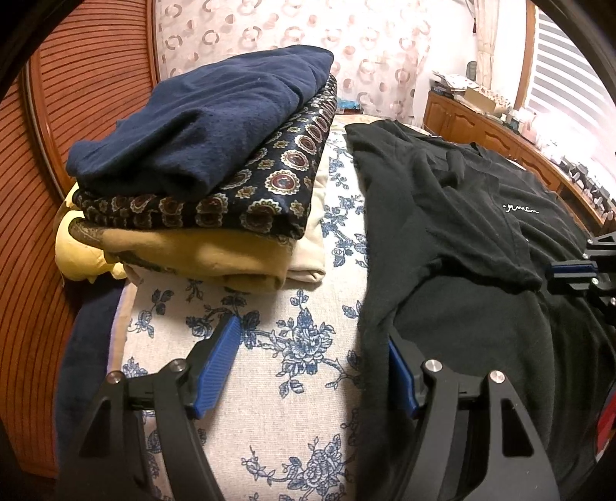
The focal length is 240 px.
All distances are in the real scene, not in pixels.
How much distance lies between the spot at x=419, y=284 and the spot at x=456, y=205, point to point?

Around 0.098 meters

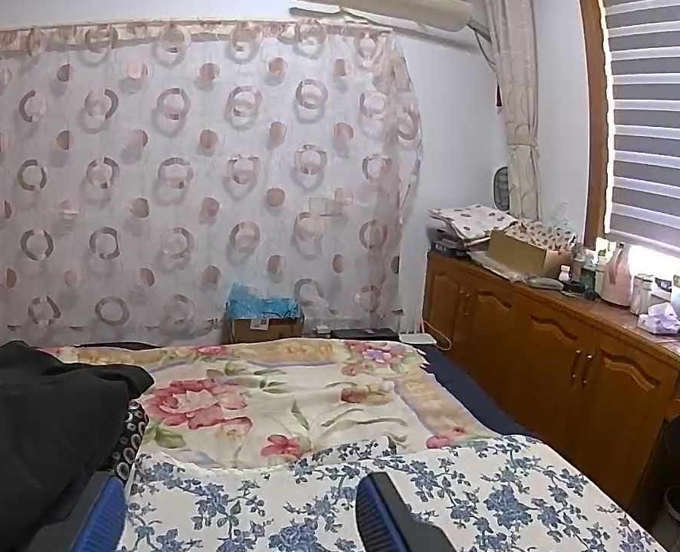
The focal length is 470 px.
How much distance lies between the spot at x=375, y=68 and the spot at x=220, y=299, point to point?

Around 1.376 meters

